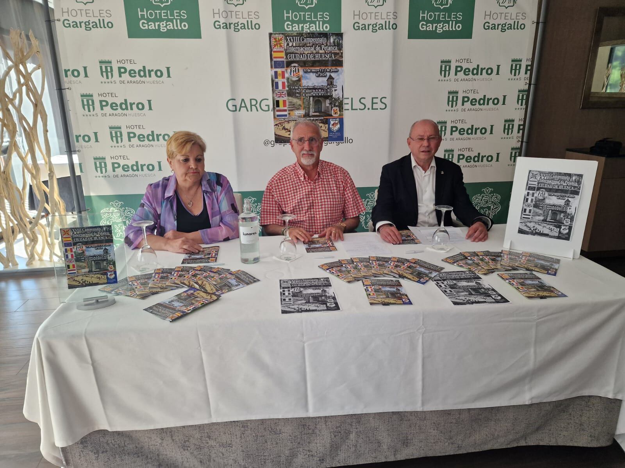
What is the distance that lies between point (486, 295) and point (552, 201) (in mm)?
710

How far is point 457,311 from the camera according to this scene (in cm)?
145

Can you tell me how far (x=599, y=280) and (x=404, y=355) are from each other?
2.98 feet

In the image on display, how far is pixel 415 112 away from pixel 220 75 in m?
1.91

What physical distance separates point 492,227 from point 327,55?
229cm

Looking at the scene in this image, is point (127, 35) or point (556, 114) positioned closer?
point (127, 35)

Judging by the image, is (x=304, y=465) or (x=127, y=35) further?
(x=127, y=35)

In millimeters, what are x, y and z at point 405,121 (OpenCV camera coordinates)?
(922, -1120, 3971)

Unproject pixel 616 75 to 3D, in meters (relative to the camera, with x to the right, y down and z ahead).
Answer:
(3.10, -1.62, 4.07)

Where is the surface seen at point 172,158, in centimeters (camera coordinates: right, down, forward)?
(-83, -45, 236)

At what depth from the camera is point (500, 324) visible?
147 centimetres

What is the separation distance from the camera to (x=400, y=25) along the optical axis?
12.3 feet

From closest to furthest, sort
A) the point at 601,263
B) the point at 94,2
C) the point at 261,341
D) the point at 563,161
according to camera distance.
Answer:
the point at 261,341 < the point at 563,161 < the point at 94,2 < the point at 601,263

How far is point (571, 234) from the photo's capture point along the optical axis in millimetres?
1875

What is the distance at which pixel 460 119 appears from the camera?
4.04 m

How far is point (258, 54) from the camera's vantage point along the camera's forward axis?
3688 millimetres

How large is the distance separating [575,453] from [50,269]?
4.52 m

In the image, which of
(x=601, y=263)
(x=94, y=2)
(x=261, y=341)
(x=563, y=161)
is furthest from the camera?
(x=601, y=263)

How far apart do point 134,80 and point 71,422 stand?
10.3ft

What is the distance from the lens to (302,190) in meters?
2.74

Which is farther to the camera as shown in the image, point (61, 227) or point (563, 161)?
point (563, 161)

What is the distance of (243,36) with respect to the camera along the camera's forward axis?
363 centimetres

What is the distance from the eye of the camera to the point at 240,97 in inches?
148
